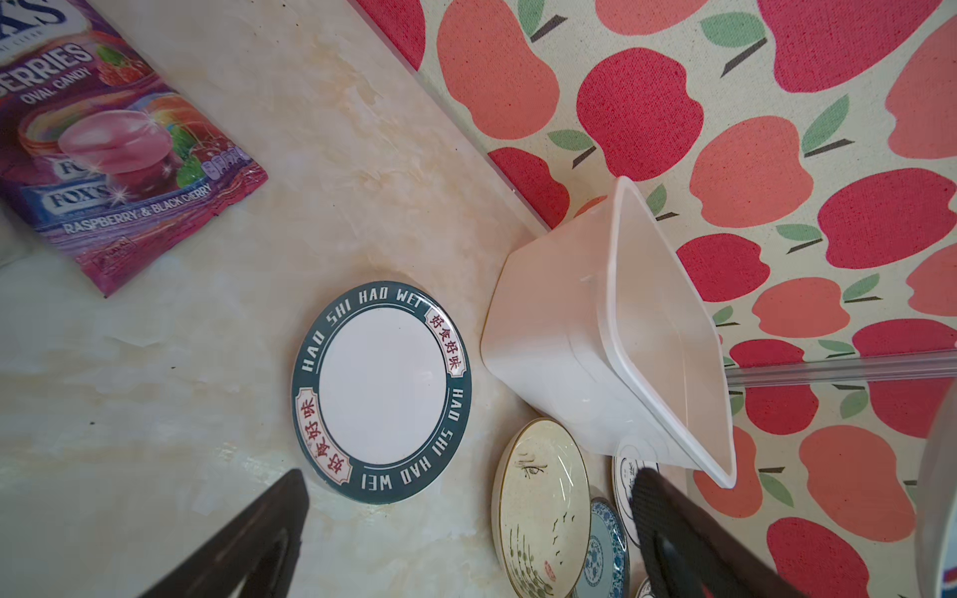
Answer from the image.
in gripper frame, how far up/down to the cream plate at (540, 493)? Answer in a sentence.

The TCP, moving up or down in gripper coordinates to center on the cream plate at (540, 493), needs to go 304 mm down.

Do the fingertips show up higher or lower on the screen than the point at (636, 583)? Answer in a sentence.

In the image, the fingertips appear higher than the point at (636, 583).

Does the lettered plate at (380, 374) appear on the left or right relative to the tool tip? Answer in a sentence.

To reach the lettered plate at (380, 374), the hand has to go left.

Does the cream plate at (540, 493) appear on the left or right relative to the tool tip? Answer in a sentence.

To reach the cream plate at (540, 493), the hand has to go right.

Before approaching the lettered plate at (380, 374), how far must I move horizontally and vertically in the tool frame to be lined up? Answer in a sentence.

To center the lettered plate at (380, 374) on the tool axis, the gripper moves 85 mm to the left and 114 mm down.

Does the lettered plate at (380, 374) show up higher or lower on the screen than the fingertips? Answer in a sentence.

The lettered plate at (380, 374) is higher in the picture.

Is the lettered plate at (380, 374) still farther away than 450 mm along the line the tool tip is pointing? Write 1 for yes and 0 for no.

0

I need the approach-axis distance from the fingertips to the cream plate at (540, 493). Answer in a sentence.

The forward distance from the fingertips along the approach axis to the cream plate at (540, 493) is 201 mm.

